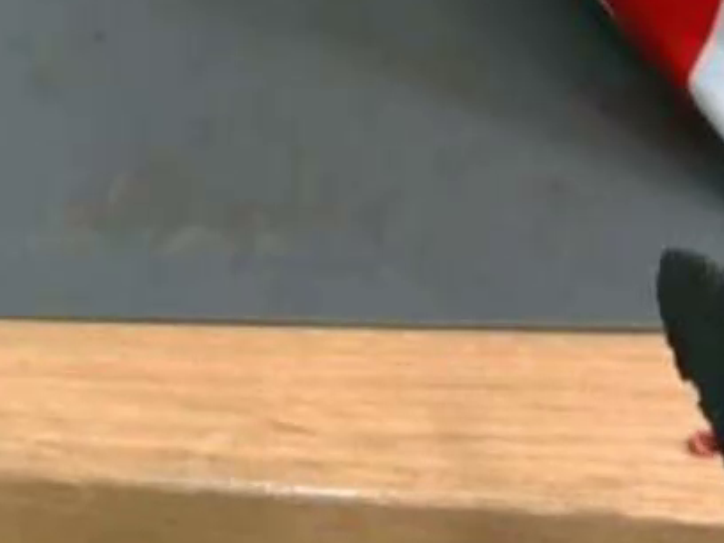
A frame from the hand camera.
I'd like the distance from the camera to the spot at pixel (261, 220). 26.7 centimeters
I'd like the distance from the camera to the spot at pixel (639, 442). 21.1 centimeters
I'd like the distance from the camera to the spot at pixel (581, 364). 22.7 centimeters
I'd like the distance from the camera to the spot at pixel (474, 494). 20.1 centimeters
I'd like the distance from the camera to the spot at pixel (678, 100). 31.6 centimeters
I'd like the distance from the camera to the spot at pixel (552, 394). 22.1 centimeters
